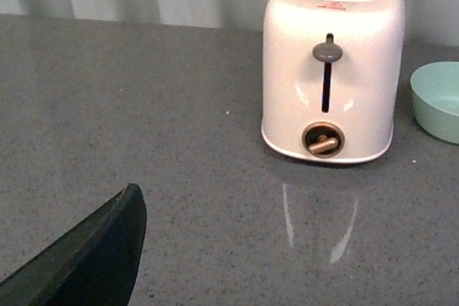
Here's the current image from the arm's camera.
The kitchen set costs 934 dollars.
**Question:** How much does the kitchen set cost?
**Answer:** 934 dollars

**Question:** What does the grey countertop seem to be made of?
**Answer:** It seems to be made of polished, speckled stone.

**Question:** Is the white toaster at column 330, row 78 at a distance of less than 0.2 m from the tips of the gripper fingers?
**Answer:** No.

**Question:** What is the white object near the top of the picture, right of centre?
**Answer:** A toaster

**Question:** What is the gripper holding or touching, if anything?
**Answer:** Nothing

